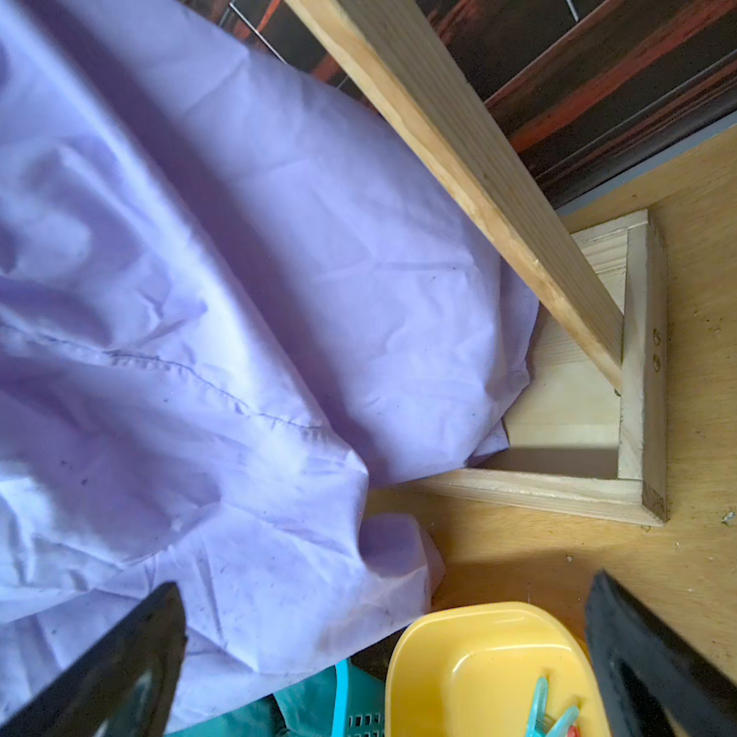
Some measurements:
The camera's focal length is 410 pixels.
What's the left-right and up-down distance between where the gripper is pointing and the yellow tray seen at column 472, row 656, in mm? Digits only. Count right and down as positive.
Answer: (+77, +262)
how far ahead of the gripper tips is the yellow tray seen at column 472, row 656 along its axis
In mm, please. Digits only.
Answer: 141
